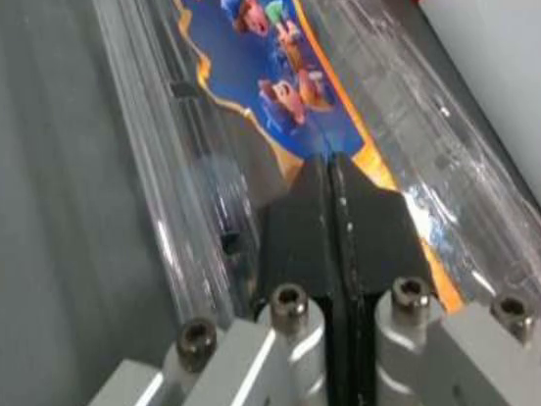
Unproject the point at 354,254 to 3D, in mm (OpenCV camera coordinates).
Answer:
(19, 9, 109)

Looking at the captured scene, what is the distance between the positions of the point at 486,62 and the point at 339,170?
196 millimetres

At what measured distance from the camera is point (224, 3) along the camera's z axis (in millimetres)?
184

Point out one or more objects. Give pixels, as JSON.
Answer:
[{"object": "lid", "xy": [276, 67]}]

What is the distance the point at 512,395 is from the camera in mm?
72

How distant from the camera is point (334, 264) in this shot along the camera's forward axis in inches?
4.27

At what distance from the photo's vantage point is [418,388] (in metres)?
0.094

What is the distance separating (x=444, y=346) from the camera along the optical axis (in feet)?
0.279

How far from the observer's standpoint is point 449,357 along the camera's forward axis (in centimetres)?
8.4

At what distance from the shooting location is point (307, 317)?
0.315 feet

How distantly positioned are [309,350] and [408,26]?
245 mm

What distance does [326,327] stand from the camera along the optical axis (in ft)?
0.333

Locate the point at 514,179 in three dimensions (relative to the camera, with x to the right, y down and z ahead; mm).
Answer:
(140, -10, 269)
